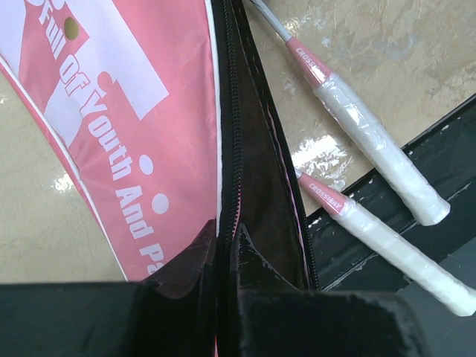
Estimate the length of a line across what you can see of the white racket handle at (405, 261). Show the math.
Actual span ≈ 2.5 cm
Edges: (399, 269), (416, 247)
Span in pixels = √((416 - 399)² + (269 - 247)²) = 28 px
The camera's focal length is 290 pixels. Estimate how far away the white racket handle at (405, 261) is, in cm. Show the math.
Depth = focal length × actual span / span in pixels = 290 × 2.5 / 28 = 25.9 cm
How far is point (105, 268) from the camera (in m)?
0.260
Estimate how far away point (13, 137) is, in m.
0.240
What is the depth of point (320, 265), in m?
0.278
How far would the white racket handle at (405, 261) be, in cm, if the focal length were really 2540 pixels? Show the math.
Depth = focal length × actual span / span in pixels = 2540 × 2.5 / 28 = 226.8 cm
